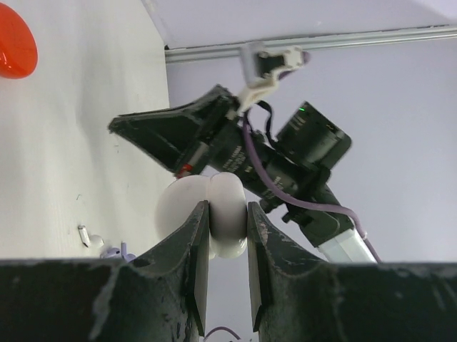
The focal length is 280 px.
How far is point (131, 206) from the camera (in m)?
0.43
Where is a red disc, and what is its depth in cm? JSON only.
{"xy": [18, 46], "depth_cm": 19.2}
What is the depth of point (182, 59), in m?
0.84
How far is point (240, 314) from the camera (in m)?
0.86
